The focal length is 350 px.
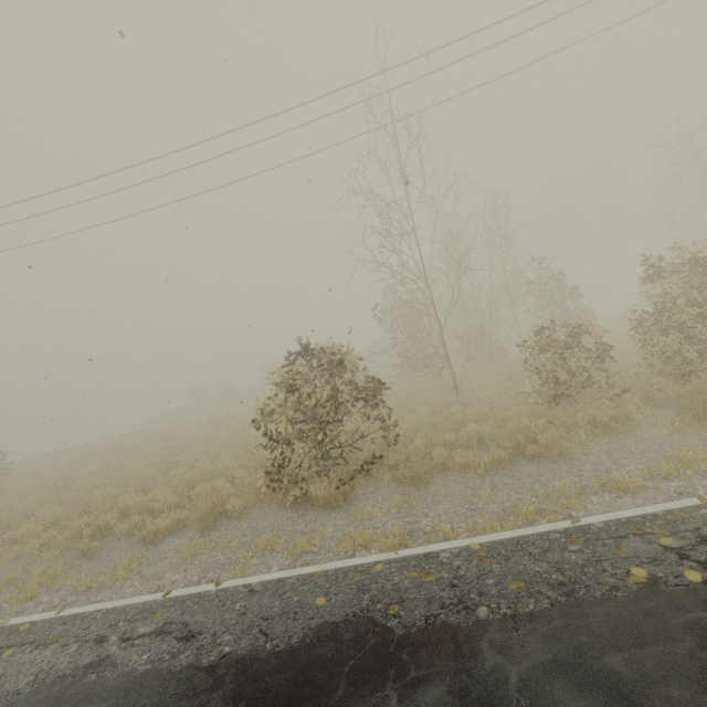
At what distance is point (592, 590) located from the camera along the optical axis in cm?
325

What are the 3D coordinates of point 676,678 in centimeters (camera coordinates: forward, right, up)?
(237, 217, -218)

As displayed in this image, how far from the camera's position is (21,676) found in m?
3.98

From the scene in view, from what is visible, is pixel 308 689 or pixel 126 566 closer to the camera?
pixel 308 689

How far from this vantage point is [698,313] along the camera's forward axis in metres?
8.09

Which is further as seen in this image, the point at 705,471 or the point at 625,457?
the point at 625,457

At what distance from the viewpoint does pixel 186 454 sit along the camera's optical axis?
44.0ft

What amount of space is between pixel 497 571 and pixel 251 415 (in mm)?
17187

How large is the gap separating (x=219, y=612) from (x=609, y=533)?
4649 mm

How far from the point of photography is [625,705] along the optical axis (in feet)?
7.52

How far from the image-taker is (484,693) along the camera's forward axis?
258cm

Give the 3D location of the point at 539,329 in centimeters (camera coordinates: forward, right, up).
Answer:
(902, 475, 61)

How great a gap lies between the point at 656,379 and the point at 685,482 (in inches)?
200

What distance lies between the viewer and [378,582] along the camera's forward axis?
410cm

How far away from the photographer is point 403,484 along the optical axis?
6969mm

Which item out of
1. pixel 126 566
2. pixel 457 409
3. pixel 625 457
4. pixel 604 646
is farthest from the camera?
pixel 457 409

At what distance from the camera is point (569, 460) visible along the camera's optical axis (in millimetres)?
6285

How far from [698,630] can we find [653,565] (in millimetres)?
768

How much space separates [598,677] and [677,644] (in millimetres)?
673

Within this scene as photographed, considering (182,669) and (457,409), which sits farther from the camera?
(457,409)

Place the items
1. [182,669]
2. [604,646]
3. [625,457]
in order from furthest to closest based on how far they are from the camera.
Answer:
[625,457] → [182,669] → [604,646]

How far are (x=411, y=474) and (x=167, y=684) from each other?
14.4 ft
